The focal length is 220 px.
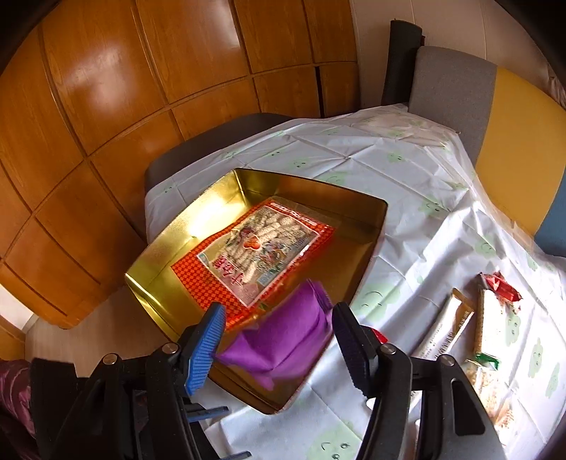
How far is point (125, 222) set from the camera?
0.808m

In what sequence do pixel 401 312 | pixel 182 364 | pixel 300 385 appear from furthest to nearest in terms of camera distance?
pixel 401 312 → pixel 300 385 → pixel 182 364

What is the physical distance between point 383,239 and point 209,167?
447 millimetres

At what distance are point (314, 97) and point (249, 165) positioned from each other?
0.843m

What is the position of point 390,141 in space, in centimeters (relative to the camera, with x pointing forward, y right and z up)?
(42.4, 27.0, 25.4)

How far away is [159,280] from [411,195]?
0.440 m

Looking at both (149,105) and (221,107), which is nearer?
(149,105)

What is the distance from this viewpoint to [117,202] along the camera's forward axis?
0.734 metres

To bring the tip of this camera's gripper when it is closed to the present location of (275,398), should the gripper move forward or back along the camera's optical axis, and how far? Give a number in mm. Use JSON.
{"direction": "forward", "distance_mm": 47}

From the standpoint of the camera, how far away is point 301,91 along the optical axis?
91.0cm

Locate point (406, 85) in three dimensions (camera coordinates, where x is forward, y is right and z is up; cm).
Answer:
(66.3, 59.6, 75.3)

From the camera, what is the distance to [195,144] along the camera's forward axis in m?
0.674

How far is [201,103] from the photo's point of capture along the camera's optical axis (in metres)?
0.708

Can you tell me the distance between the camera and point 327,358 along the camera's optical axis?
20.0cm

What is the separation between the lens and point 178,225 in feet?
1.051

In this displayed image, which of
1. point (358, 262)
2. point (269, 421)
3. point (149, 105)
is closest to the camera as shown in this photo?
point (269, 421)

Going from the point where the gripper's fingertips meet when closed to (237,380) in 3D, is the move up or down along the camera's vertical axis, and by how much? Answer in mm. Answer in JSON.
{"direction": "down", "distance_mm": 103}

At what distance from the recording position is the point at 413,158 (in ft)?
1.278

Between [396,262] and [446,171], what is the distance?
1.053 ft

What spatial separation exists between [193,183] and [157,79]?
0.544m

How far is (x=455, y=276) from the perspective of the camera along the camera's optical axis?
21.5 centimetres

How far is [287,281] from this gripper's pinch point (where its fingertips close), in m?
0.131

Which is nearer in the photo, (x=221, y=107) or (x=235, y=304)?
(x=235, y=304)

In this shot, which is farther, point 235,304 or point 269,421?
point 235,304

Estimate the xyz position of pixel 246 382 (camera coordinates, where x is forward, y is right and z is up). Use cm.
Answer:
(19.3, -3.3, -14.0)

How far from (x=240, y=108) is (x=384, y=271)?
0.915 m

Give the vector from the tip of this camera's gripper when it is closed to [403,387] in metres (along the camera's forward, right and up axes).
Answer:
(-0.079, 0.040, -0.009)
